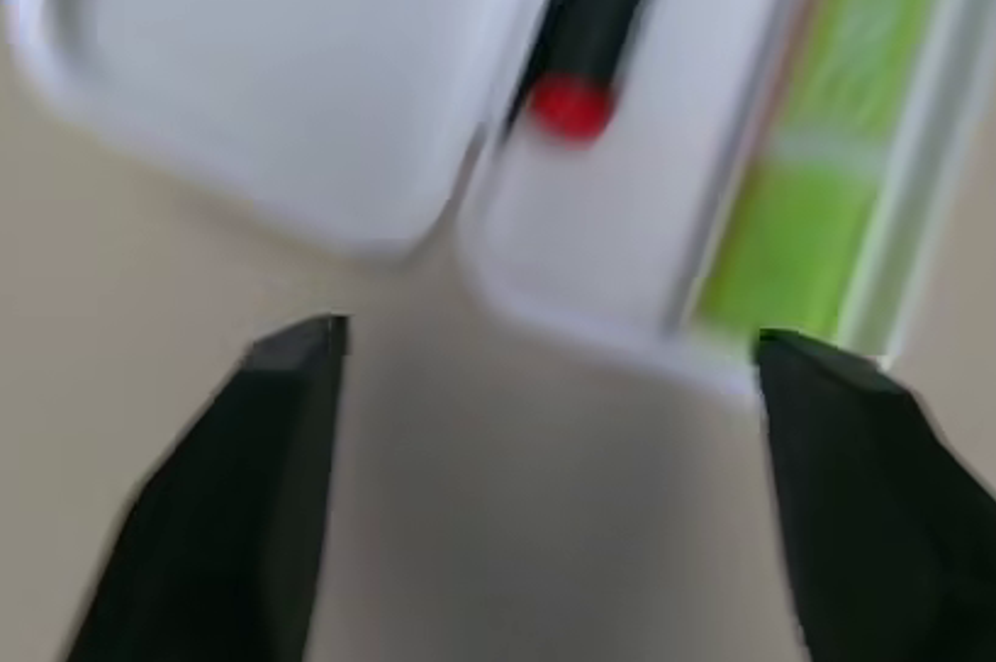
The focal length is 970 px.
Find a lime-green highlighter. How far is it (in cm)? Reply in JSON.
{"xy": [792, 242], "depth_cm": 17.9}
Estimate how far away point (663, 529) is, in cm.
18.6
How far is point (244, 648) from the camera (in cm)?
7.9
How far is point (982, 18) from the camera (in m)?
0.190
